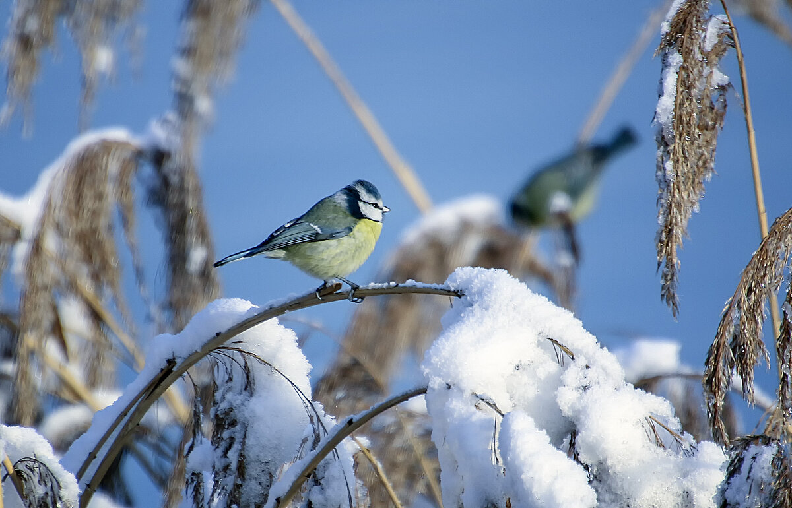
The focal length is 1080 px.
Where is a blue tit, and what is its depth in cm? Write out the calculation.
Location: (328, 235)
Opposite edges: (214, 265), (388, 208)
Size in the image = sqrt((388 - 214)^2 + (265 - 208)^2) = 183 px
Physical size: about 12.6 cm
Depth = focal length * physical size / size in the image = 1080 * 12.6 / 183 = 74.4 cm
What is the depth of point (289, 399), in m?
0.534
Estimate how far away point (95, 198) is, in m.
0.821
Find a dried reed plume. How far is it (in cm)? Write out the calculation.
Location: (74, 266)
Opposite edges: (32, 423), (103, 138)
Size in the image = sqrt((103 - 32)^2 + (423 - 138)^2) = 294 px
Physical size: about 22.0 cm
Depth = focal length * physical size / size in the image = 1080 * 22.0 / 294 = 80.8 cm
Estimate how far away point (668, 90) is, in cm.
51.4
